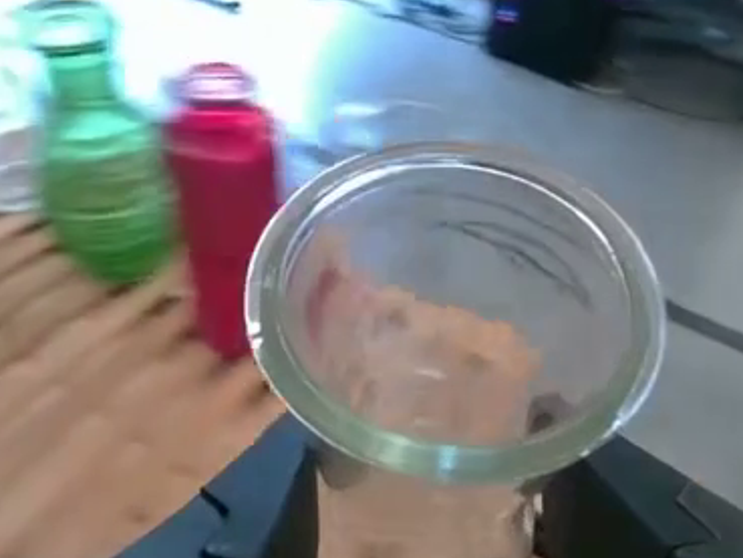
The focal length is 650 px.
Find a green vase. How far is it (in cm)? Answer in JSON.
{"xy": [105, 190], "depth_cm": 30.9}
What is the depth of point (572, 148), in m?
2.43
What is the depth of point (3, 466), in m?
0.28
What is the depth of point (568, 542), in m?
0.09
